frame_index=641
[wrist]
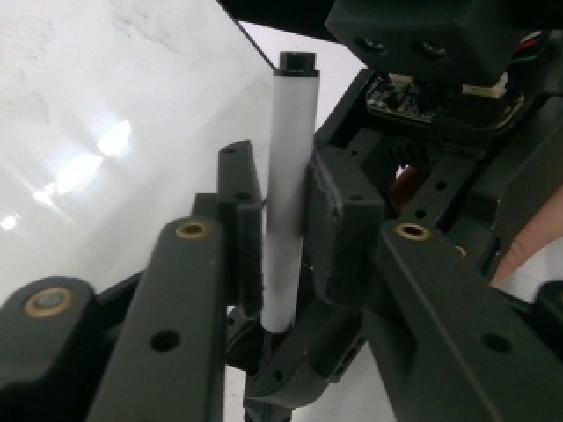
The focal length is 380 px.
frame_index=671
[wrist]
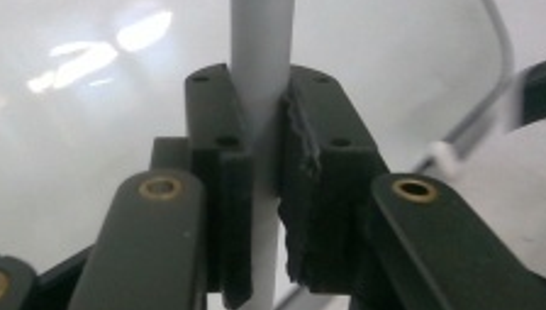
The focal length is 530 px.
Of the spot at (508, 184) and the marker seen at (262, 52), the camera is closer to the marker seen at (262, 52).
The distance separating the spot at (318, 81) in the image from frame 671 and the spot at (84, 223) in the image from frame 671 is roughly four inches.
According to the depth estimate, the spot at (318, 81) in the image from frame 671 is four inches from the camera.
